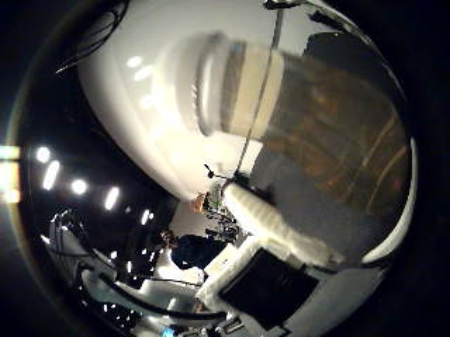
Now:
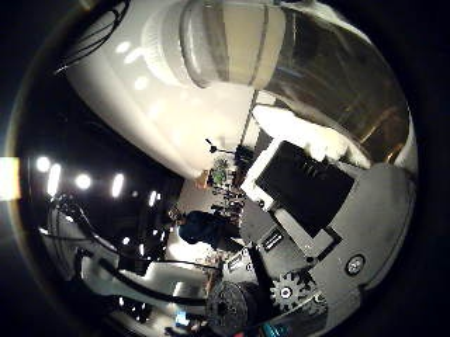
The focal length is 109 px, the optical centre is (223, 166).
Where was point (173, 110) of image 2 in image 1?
[176, 134]
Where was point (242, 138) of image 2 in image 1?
[239, 164]
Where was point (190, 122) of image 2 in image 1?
[191, 147]
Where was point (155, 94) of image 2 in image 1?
[160, 118]
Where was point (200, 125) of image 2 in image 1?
[200, 148]
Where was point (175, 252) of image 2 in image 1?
[163, 274]
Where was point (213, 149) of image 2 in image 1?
[210, 174]
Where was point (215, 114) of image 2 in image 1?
[215, 142]
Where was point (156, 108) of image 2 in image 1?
[160, 131]
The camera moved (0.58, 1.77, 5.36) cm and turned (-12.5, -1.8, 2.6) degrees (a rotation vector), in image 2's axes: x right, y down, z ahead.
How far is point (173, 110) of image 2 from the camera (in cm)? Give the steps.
In image 1: (176, 134)
Lens distortion: too large to triangulate
Estimated depth ≈ 103.6 cm
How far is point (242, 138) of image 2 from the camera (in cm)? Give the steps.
In image 1: (239, 164)
Lens distortion: small
Without the rotation = (239, 164) rotated by (12.5, 1.8, -2.6) degrees = (242, 139)
Disparity in y = 139 − 138 = 1 px, too small to triangulate
Estimated depth ≈ 120.6 cm
